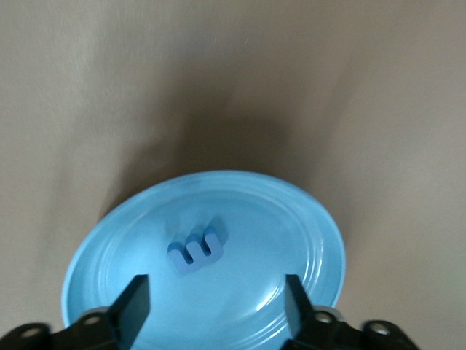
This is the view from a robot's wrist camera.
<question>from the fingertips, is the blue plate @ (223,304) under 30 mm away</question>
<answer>No.</answer>
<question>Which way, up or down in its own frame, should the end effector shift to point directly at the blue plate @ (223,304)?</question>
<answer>Down.</answer>
